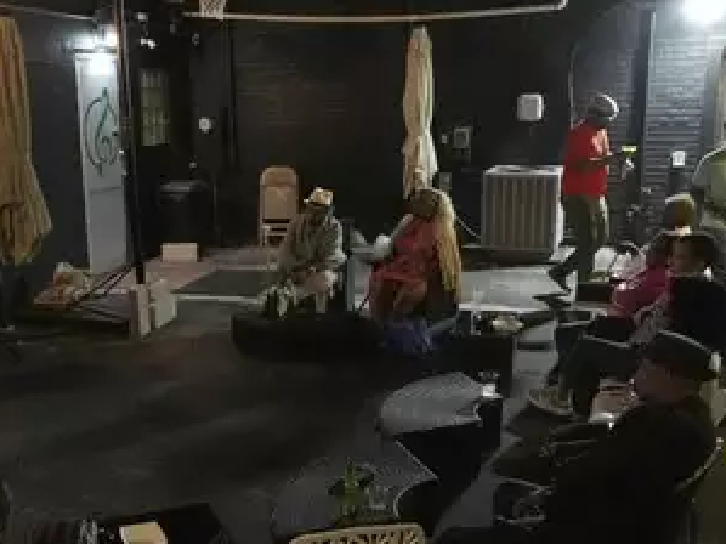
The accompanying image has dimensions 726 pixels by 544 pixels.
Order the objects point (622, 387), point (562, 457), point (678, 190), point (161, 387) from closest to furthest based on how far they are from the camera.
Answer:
point (562, 457)
point (622, 387)
point (161, 387)
point (678, 190)

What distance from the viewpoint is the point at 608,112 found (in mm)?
9339

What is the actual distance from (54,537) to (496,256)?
8.81 m

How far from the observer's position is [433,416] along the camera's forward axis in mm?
4661

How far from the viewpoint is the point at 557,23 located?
463 inches

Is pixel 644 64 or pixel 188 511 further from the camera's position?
pixel 644 64

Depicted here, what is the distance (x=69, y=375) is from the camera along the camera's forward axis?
6.73 meters

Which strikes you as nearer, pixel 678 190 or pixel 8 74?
pixel 8 74

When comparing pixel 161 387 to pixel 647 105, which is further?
pixel 647 105

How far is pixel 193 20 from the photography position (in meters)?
12.2

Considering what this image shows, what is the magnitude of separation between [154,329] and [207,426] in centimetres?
243

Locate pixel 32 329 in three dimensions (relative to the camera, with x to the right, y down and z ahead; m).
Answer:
(-2.95, 0.51, 8.00)

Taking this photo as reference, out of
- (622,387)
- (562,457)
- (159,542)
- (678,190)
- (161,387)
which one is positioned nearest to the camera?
(159,542)

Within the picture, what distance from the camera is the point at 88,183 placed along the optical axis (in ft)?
31.8

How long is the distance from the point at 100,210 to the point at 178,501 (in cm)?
603

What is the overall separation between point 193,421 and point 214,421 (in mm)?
141

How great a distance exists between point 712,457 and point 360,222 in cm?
978

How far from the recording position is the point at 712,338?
530 cm

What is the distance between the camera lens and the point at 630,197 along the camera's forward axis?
11941 millimetres

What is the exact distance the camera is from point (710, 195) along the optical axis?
7.47 m

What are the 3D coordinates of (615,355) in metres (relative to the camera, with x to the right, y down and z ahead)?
(1.40, 0.48, 5.31)

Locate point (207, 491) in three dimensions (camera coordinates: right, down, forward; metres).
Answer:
(-0.82, 1.16, 4.76)

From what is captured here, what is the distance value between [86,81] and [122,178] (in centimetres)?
131
